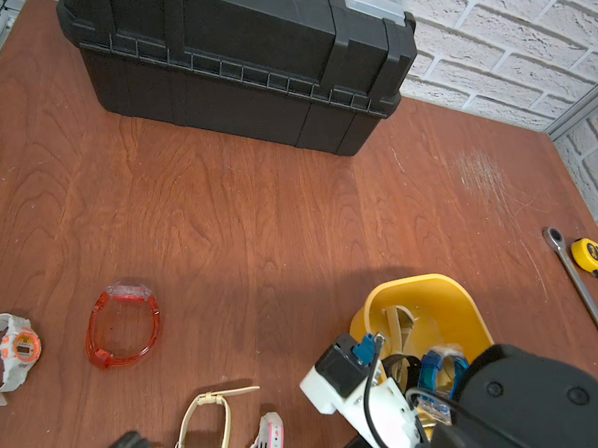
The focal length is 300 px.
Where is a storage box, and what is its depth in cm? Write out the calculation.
Position in the image: (280, 66)
Endpoints: (59, 21), (400, 84)
Apparent span = √((400 − 59)² + (84 − 21)²) = 347 px
Physical span ≈ 39.0 cm
Depth = focal length × physical span ÷ apparent span = 300 × 39.0 ÷ 347 = 33.7 cm
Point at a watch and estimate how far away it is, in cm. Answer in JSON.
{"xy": [20, 342], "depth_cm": 26.5}
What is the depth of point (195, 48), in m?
0.340
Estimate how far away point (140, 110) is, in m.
0.408
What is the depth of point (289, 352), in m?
0.349
